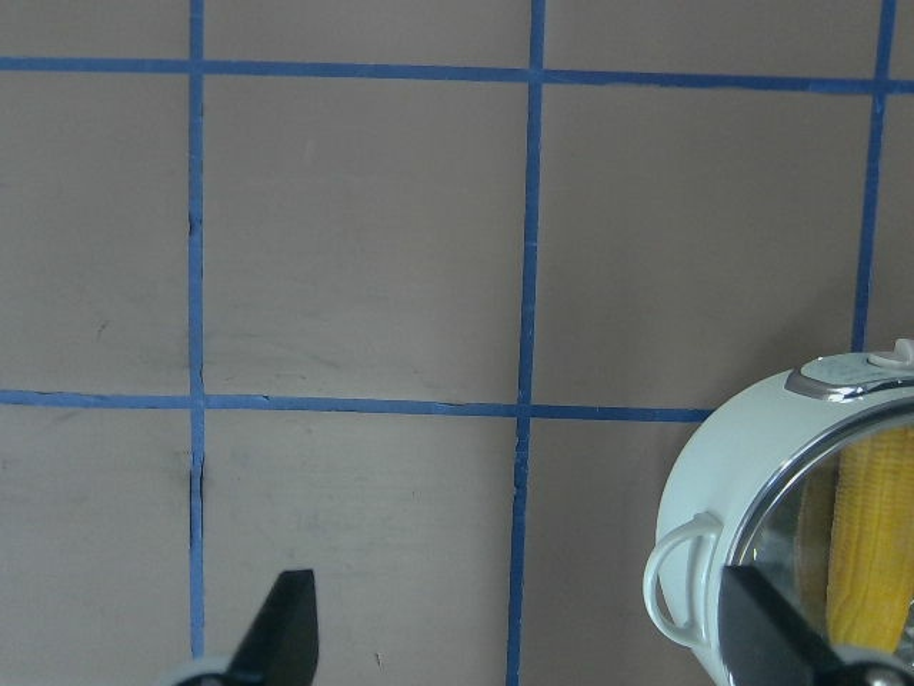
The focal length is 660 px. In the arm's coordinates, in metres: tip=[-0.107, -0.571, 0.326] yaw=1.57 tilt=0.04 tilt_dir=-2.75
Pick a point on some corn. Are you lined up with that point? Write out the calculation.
Corn: pixel (871, 558)
Spot straight below the gripper: (484, 392)
Offset right in the picture ≈ 0.231 m
Offset up in the picture ≈ -0.092 m
Picture right, in the arm's axes = (cos(yaw), sin(yaw)) = (cos(1.57), sin(1.57)) = (0.001, 1.000)
Picture up, in the arm's axes = (-sin(yaw), cos(yaw)) = (-1.000, 0.001)
Move = offset right * picture right + offset up * picture up = 0.231 * (0.001, 1.000) + (-0.092) * (-1.000, 0.001) = (0.092, 0.231) m
New position = tip + move = (-0.107, -0.571) + (0.092, 0.231) = (-0.015, -0.340) m
Length of the move = sqrt(0.092^2 + 0.231^2) = 0.249 m
Lined up (within 0.02 m)? 0.249 >= 0.02, so no
